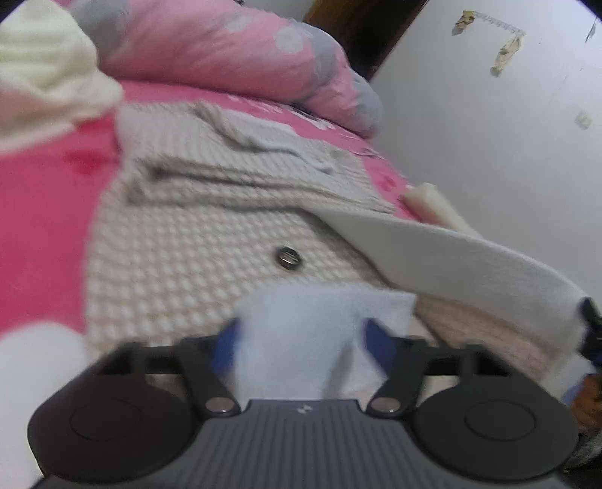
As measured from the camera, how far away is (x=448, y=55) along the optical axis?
1.34m

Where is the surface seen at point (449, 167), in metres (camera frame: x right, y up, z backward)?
(0.882, 0.544, -1.456)

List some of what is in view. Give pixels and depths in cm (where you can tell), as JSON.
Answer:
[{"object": "beige checked coat", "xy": [196, 241], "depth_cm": 21.7}, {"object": "cream blanket", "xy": [45, 75]}, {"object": "cream folded cloth", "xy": [437, 207], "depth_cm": 59.9}]

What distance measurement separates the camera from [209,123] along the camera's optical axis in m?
0.36

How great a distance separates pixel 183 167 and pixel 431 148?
1.70 metres

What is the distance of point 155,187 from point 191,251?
0.257 ft

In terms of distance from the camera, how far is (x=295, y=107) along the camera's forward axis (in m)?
0.81

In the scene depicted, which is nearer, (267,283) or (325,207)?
(267,283)

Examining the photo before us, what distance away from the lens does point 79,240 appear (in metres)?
0.16

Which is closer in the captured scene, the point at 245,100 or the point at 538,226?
the point at 245,100

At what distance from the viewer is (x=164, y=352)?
0.09 m

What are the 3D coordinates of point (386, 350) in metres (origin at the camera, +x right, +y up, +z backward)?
(0.034, -0.038, -0.106)

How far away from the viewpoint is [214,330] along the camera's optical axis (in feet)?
0.55

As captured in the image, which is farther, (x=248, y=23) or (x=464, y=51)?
(x=464, y=51)

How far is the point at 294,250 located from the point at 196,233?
92 mm

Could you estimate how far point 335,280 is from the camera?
25.9 centimetres

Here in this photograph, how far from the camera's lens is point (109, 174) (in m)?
0.23

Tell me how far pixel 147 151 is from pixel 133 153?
0.047 feet
